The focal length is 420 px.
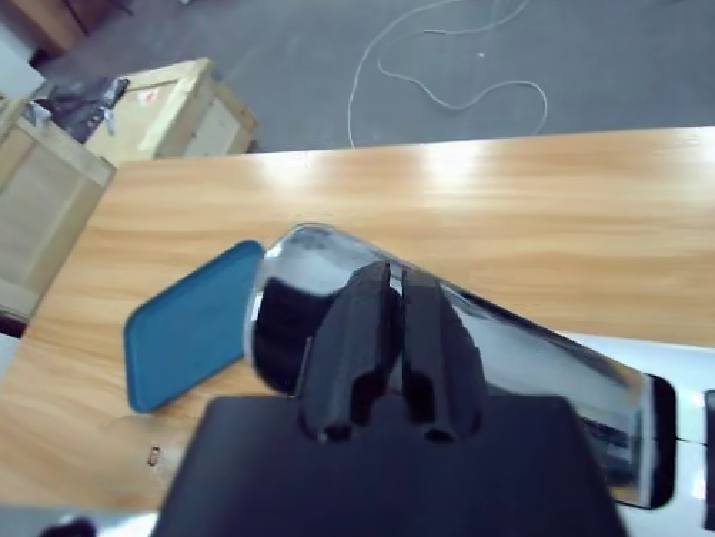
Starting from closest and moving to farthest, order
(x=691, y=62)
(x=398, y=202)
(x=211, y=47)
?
(x=398, y=202)
(x=691, y=62)
(x=211, y=47)

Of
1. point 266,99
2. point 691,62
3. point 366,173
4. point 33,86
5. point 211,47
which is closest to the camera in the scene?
point 366,173

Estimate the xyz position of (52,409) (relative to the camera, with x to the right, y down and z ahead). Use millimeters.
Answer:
(-433, 200, 616)

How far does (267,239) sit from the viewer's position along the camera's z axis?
60.4 cm

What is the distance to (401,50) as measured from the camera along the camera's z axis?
1.957 m

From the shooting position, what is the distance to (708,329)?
13.09 inches

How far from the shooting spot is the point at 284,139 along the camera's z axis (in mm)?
2002

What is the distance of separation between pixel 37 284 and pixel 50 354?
0.546m

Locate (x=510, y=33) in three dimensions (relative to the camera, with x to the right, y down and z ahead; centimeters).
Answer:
(61.5, -94.2, 173.1)

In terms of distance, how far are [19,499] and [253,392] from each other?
1.189ft

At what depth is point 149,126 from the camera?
5.822 feet

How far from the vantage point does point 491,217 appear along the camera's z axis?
473mm

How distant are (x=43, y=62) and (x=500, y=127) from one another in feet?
13.639

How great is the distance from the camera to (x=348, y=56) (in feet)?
6.905

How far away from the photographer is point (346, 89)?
1990 mm

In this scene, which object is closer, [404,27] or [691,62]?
[691,62]

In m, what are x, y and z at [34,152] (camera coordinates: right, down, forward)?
(-0.810, -0.291, 1.141)

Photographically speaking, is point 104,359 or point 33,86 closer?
point 104,359

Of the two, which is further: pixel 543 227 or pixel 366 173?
pixel 366 173

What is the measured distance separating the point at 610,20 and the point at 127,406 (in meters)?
1.908

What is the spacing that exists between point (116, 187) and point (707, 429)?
3.025 feet

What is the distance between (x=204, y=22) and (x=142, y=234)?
2769 millimetres

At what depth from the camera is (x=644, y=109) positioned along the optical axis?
131.6 cm
